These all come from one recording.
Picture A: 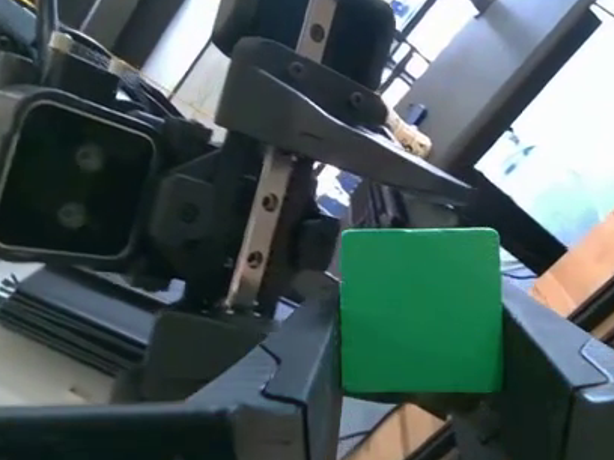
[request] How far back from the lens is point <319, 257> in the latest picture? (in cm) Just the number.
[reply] 19.1
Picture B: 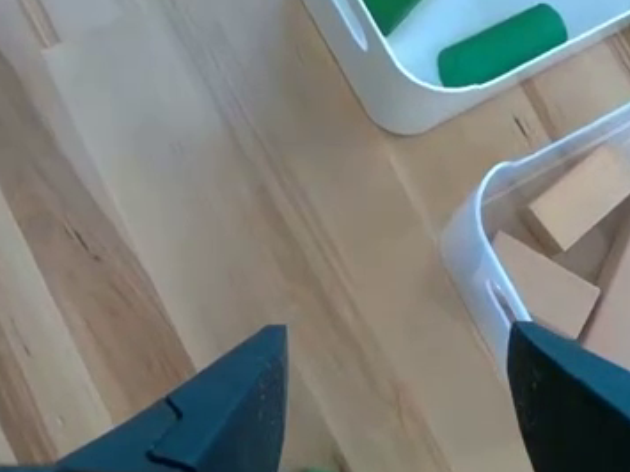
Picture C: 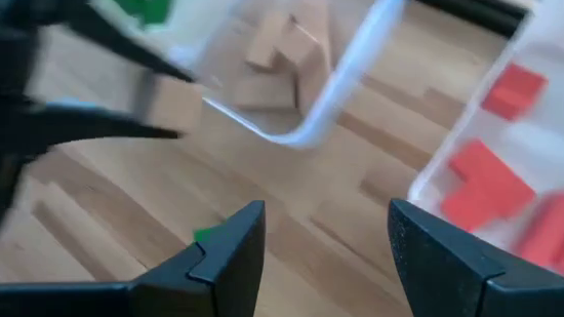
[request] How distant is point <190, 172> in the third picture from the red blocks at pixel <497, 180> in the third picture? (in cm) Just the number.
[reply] 27.6
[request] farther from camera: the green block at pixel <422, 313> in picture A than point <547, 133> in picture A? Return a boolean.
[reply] False
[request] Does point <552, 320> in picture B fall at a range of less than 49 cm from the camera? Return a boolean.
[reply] True
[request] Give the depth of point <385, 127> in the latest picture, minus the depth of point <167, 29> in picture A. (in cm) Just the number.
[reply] -262.9
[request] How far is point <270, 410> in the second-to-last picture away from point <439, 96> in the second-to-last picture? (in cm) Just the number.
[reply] 17.9
